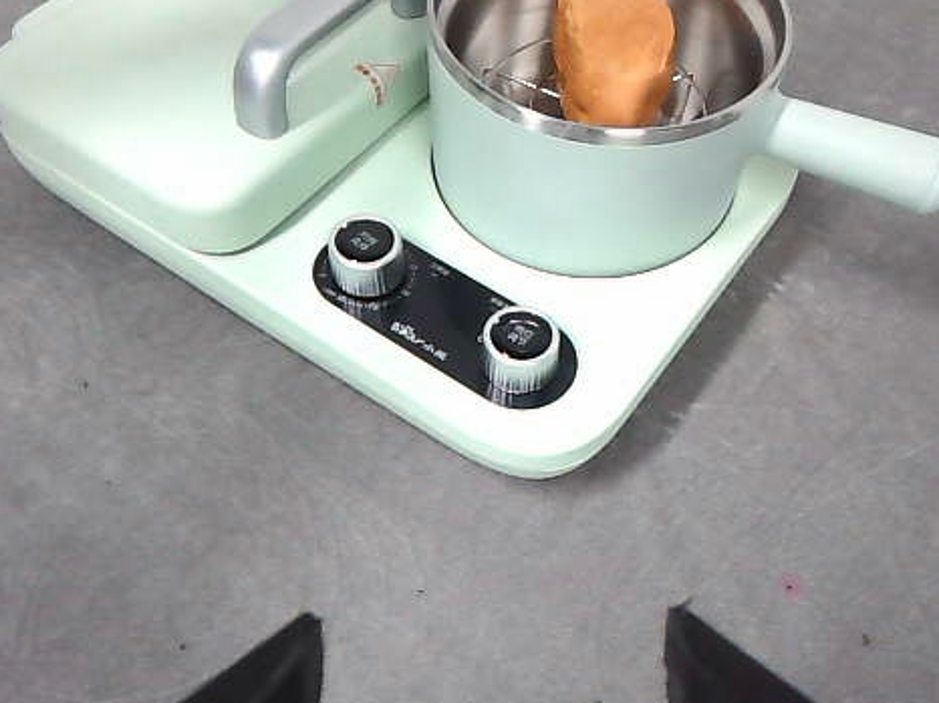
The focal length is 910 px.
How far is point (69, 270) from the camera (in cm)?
48.4
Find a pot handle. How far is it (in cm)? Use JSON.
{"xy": [903, 166], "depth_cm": 38.2}
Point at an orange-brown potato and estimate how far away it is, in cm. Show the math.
Position in the image: (611, 29)
Edges: (553, 39), (674, 39)
Apparent span = 674 - 553 = 121 px
Physical span: about 5.3 cm
Depth = focal length * physical span / apparent span = 910 * 5.3 / 121 = 39.9 cm
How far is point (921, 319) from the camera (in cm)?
48.9
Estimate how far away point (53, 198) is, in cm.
51.0
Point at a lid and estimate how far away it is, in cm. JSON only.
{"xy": [109, 83], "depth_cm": 43.0}
